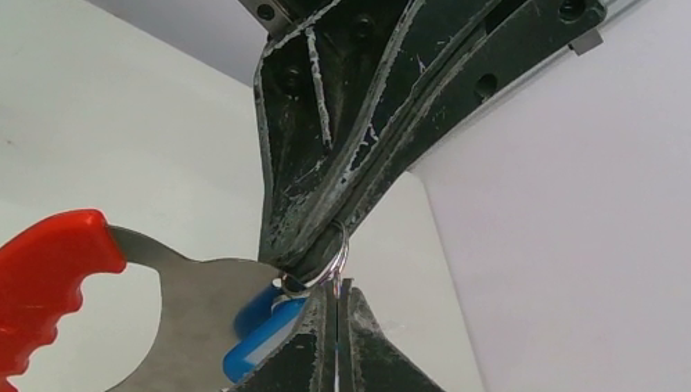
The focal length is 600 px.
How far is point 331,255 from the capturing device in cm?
16.0

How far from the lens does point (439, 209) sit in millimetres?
1009

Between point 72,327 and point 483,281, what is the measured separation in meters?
0.619

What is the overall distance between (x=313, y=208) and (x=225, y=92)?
2.087 ft

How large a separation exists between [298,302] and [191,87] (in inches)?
23.94

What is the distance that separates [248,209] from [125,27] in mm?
254

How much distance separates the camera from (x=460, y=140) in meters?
1.022

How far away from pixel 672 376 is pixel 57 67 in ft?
2.452

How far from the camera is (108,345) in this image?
0.465 metres

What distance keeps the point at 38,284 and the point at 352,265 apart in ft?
2.030

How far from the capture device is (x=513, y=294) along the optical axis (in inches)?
33.98

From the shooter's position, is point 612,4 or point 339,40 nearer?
point 339,40

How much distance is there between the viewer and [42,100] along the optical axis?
0.550 meters

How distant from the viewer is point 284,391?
0.081 metres

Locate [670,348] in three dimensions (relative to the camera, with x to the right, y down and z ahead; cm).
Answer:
(38.4, 18.0, 69.3)

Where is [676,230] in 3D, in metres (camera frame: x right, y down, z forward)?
(0.405, 0.043, 0.728)

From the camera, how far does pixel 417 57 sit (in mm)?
165

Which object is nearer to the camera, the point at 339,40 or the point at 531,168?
the point at 339,40

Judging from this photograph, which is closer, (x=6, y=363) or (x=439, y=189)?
(x=6, y=363)

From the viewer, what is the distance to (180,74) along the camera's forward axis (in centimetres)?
71.9

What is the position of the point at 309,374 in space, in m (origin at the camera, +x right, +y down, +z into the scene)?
(-0.005, 0.027, 0.088)

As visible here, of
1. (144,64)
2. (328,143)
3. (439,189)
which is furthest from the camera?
(439,189)

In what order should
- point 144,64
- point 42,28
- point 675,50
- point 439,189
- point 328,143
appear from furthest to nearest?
1. point 439,189
2. point 675,50
3. point 144,64
4. point 42,28
5. point 328,143
